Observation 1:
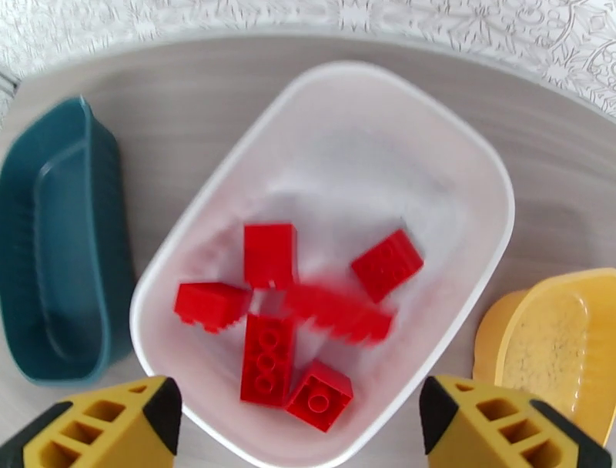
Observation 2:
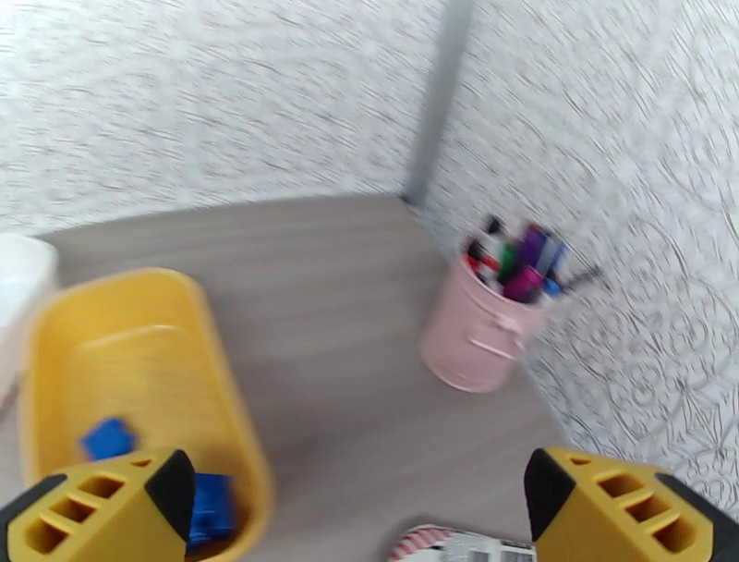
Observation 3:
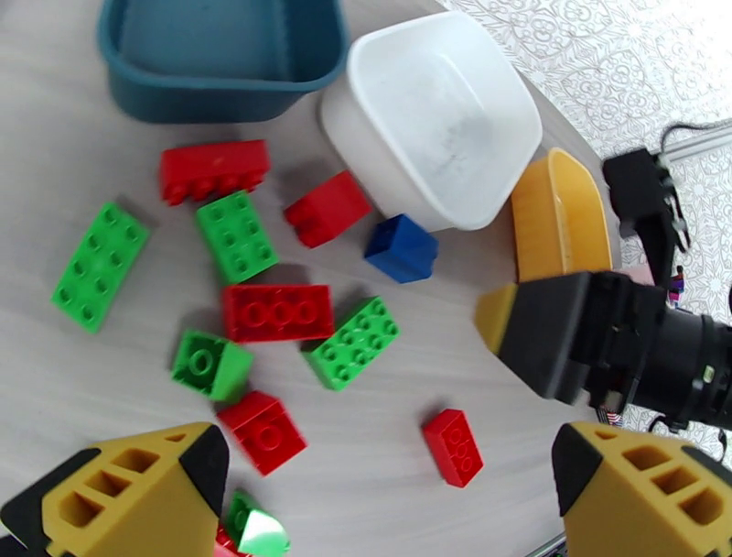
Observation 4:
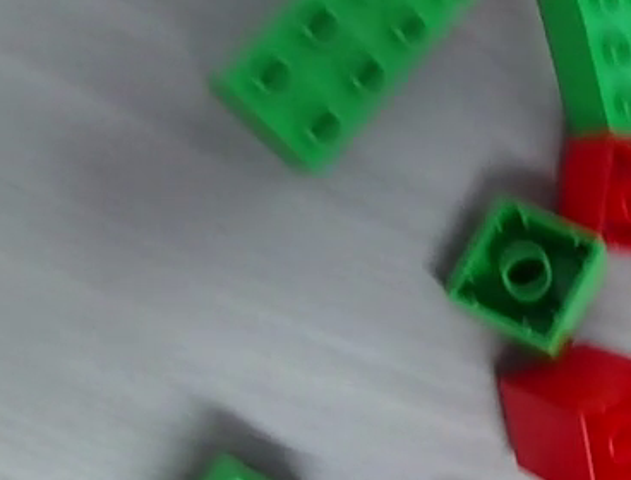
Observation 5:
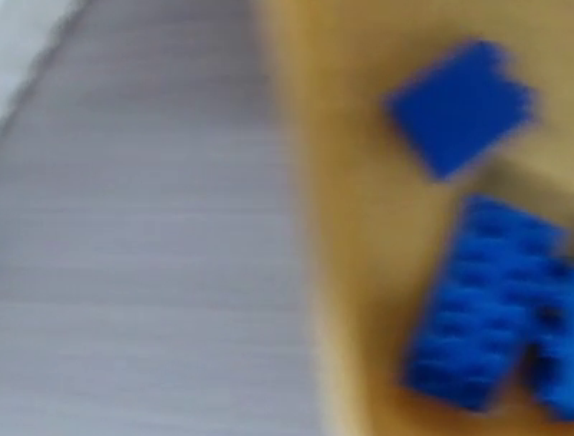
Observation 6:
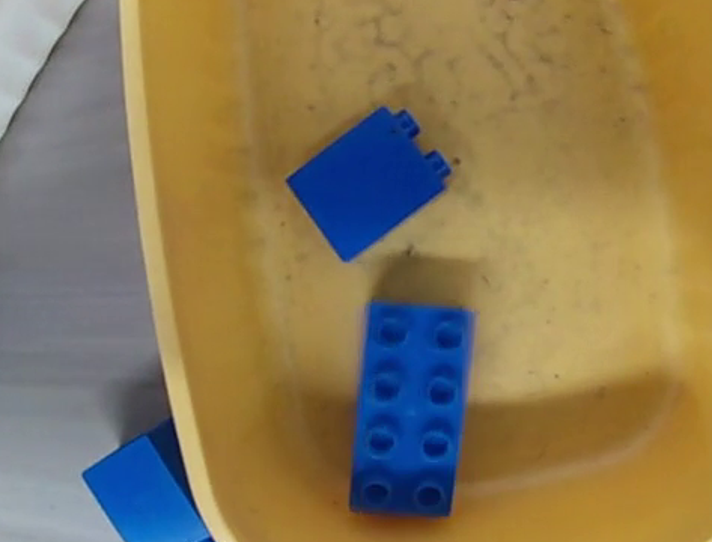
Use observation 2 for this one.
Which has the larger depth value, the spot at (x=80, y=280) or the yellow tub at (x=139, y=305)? the spot at (x=80, y=280)
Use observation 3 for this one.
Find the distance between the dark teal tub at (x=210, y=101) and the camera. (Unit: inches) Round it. 7 inches
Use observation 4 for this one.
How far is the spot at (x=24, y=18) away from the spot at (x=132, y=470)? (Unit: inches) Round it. 4 inches
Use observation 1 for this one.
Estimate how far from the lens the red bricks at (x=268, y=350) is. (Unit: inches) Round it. 8 inches
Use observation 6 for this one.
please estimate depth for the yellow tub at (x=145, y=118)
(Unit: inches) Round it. 6 inches
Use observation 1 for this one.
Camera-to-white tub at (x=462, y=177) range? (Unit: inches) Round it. 7 inches
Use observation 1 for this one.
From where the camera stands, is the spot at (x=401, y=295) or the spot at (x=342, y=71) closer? the spot at (x=342, y=71)
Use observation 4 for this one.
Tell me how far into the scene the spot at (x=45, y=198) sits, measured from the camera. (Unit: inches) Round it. 6 inches
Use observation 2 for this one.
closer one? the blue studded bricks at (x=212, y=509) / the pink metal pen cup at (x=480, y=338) the blue studded bricks
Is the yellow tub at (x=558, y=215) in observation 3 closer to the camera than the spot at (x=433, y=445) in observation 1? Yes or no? no
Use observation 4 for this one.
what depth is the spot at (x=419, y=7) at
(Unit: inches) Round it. 7 inches
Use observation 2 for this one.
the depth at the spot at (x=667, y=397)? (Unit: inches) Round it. 10 inches
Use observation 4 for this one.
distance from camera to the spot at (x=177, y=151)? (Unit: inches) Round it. 7 inches
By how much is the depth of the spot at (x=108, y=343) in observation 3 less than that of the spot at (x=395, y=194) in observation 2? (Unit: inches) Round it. 16 inches
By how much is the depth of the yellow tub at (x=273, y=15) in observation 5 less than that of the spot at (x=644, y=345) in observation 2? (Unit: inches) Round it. 6 inches
